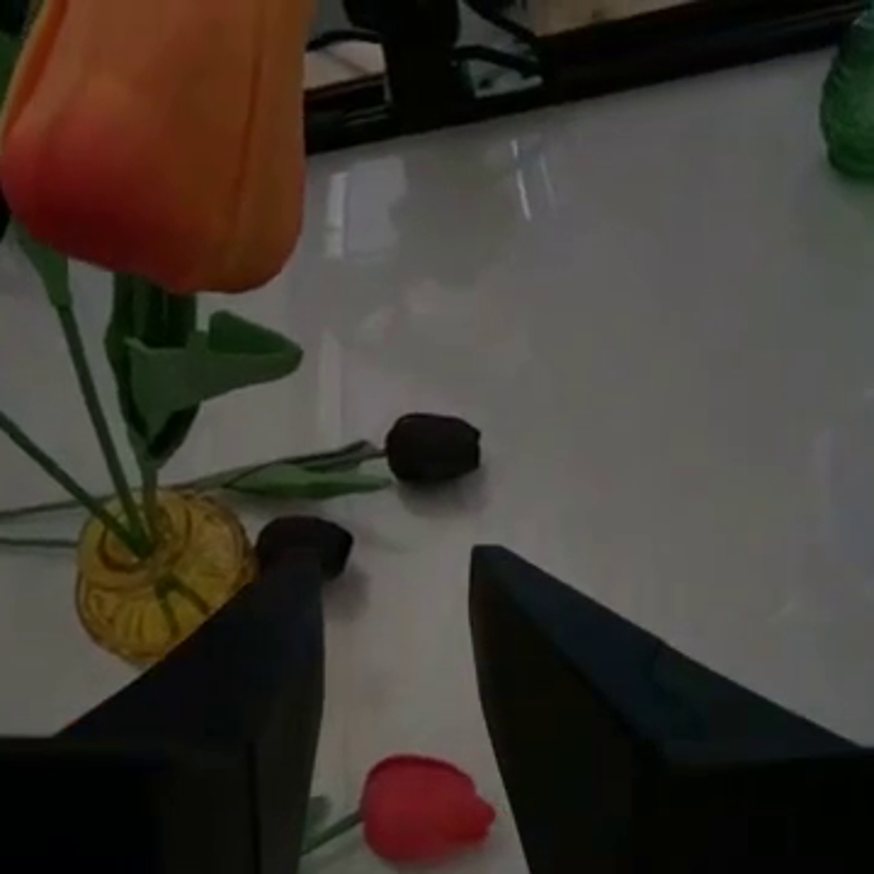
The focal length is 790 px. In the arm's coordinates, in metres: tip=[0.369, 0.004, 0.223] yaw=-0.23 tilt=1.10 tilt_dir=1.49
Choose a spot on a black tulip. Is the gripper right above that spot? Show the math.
Black tulip: at (430, 440)
Going straight down, the gripper lands: below the picture
Gap right in the picture ~ -0.015 m
Gap up in the picture ~ 0.190 m
Picture right, in the arm's axes = (cos(yaw), sin(yaw)) = (cos(-0.23), sin(-0.23)) = (0.974, -0.228)
Picture up, in the arm's axes = (-sin(yaw), cos(yaw)) = (0.228, 0.974)
Move = gap right * picture right + gap up * picture up = -0.015 * (0.974, -0.228) + 0.190 * (0.228, 0.974) = (0.029, 0.188) m
New position = tip + move = (0.369, 0.004) + (0.029, 0.188) = (0.398, 0.192) m
Length of the move = sqrt(0.029**2 + 0.188**2) = 0.190 m
Lined up (within 0.02 m)? 0.190 >= 0.02, so no
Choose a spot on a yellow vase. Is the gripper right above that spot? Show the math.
Yellow vase: at (151, 596)
Going straight down, the gripper lands: below the picture
Gap right in the picture ~ -0.114 m
Gap up in the picture ~ 0.086 m
Picture right, in the arm's axes = (cos(yaw), sin(yaw)) = (cos(-0.23), sin(-0.23)) = (0.974, -0.228)
Picture up, in the arm's axes = (-sin(yaw), cos(yaw)) = (0.228, 0.974)
Move = gap right * picture right + gap up * picture up = -0.114 * (0.974, -0.228) + 0.086 * (0.228, 0.974) = (-0.091, 0.110) m
New position = tip + move = (0.369, 0.004) + (-0.091, 0.110) = (0.278, 0.114) m
Length of the move = sqrt((-0.091)**2 + 0.110**2) = 0.143 m
Lined up (within 0.02 m)? 0.143 >= 0.02, so no
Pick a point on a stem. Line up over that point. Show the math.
Stem: at (350, 821)
Going straight down, the gripper lands: below the picture
Gap right in the picture ~ -0.063 m
Gap up in the picture ~ 0.029 m
Picture right, in the arm's axes = (cos(yaw), sin(yaw)) = (cos(-0.23), sin(-0.23)) = (0.974, -0.228)
Picture up, in the arm's axes = (-sin(yaw), cos(yaw)) = (0.228, 0.974)
Move = gap right * picture right + gap up * picture up = -0.063 * (0.974, -0.228) + 0.029 * (0.228, 0.974) = (-0.055, 0.043) m
New position = tip + move = (0.369, 0.004) + (-0.055, 0.043) = (0.314, 0.047) m
Length of the move = sqrt((-0.055)**2 + 0.043**2) = 0.070 m
Lined up before moving (within 0.02 m)? 0.070 >= 0.02, so no
